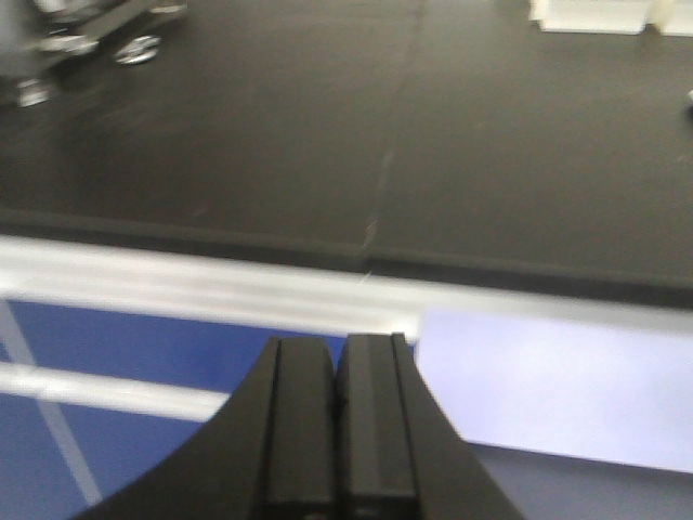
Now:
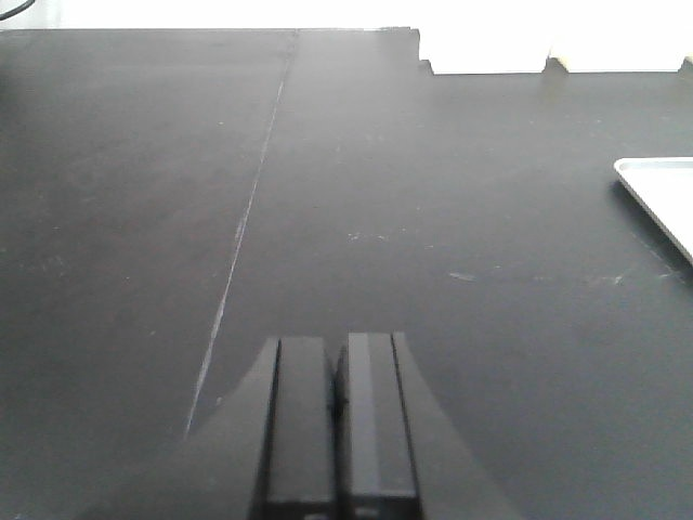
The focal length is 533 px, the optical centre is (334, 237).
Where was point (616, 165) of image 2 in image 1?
[690, 95]
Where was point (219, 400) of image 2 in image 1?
[397, 193]
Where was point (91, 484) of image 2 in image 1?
[329, 220]
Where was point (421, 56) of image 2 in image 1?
[531, 18]
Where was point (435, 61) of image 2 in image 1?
[546, 20]
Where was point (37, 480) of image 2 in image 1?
[296, 216]
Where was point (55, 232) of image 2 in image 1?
[269, 110]
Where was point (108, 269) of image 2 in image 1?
[310, 131]
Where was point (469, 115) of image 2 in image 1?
[572, 59]
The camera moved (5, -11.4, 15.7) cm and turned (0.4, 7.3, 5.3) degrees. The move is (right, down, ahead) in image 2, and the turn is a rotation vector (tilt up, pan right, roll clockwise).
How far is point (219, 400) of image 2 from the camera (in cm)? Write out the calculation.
Match in image 1: (397, 193)
Lens distortion: small
With the camera's turn undone = (397, 193) rotated by (-0.4, -7.3, -5.3) degrees = (325, 195)
Disparity in y = 195 - 400 = -205 px
Pixels from centre = 195 - 237 = -42 px
Depth = (focal length × move down - pixels from centre × move ahead) / disparity = (533 × (-11.4) - (-42) × 15.7) / (-205) = (-6076.2 - (-659.4)) / (-205) = -5416.8 / (-205) = 26.4 cm
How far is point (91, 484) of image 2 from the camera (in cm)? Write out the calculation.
Match in image 1: (329, 220)
Lens distortion: small
With the camera's turn undone = (329, 220) rotated by (-0.4, -7.3, -5.3) degrees = (259, 227)
Disparity in y = 227 - 484 = -257 px
Pixels from centre = 227 - 237 = -10 px
Depth = (focal length × move down - pixels from centre × move ahead) / disparity = (533 × (-11.4) - (-10) × 15.7) / (-257) = (-6076.2 - (-157)) / (-257) = -5919.2 / (-257) = 23.0 cm
